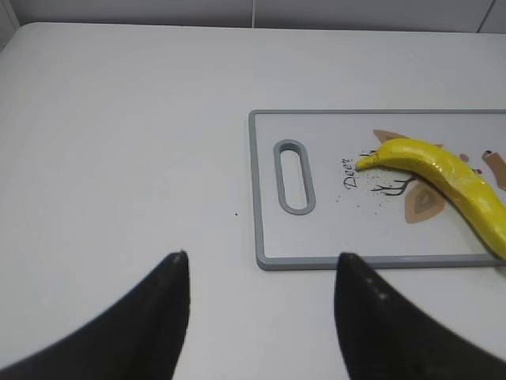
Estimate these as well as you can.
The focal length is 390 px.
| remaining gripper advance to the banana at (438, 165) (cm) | 29.9 |
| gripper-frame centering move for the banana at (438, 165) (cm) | right by 19.3 / down by 6.2 |
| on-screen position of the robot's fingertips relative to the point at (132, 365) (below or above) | above |
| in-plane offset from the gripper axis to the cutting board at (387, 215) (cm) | right by 13.6 / down by 10.8 |
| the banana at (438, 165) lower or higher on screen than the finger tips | higher |
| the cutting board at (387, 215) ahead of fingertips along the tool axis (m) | 0.272 |
